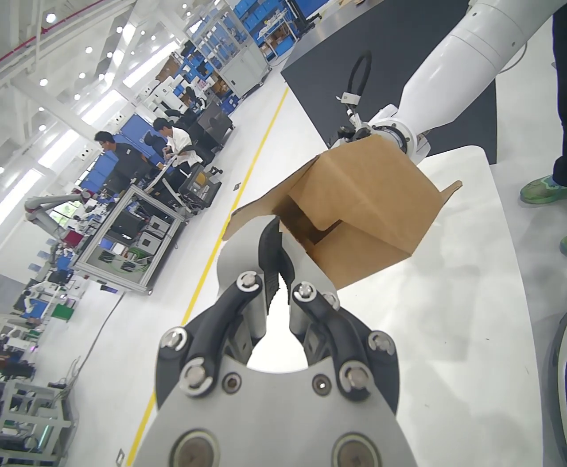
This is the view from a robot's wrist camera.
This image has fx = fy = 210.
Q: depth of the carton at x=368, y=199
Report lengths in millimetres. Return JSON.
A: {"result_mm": 123}
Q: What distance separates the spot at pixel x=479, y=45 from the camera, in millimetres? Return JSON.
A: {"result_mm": 222}
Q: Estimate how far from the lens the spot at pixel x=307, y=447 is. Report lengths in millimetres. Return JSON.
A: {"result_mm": 46}
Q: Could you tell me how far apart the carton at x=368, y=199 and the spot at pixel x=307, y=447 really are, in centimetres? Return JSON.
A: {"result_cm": 11.5}
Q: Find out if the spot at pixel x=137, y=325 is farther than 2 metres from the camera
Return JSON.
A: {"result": true}
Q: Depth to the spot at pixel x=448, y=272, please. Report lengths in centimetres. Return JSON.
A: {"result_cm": 35.3}
